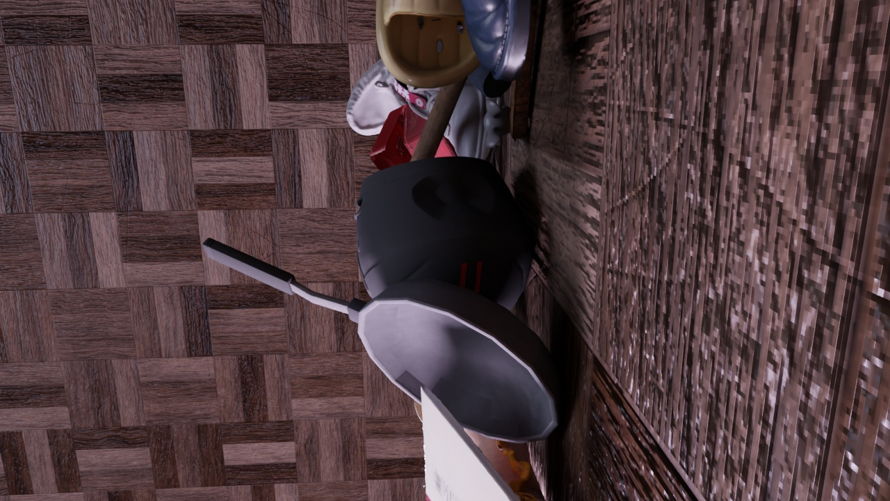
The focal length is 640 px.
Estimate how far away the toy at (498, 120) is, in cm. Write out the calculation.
Edges: (496, 98), (496, 146)
Real size parallel to the image plane ~ 4.9 cm
Apparent size = 146 - 98 = 48 px
Depth = focal length * real size / apparent size = 640 * 4.9 / 48 = 65.3 cm
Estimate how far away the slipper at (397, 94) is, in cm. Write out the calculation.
Edges: (352, 88), (471, 123)
Real size parallel to the image plane ~ 18.8 cm
Apparent size = sqrt((471 - 352)**2 + (123 - 88)**2) = 124 px
Depth = focal length * real size / apparent size = 640 * 18.8 / 124 = 97.0 cm
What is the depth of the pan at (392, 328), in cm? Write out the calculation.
Edges: (201, 244), (558, 421)
Real size parallel to the image plane ~ 34.0 cm
Apparent size = sqrt((558 - 201)**2 + (421 - 244)**2) = 398 px
Depth = focal length * real size / apparent size = 640 * 34.0 / 398 = 54.7 cm
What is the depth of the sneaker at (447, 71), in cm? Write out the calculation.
Edges: (395, 17), (435, 155)
Real size parallel to the image plane ~ 18.3 cm
Apparent size = sqrt((435 - 395)**2 + (155 - 17)**2) = 144 px
Depth = focal length * real size / apparent size = 640 * 18.3 / 144 = 81.3 cm
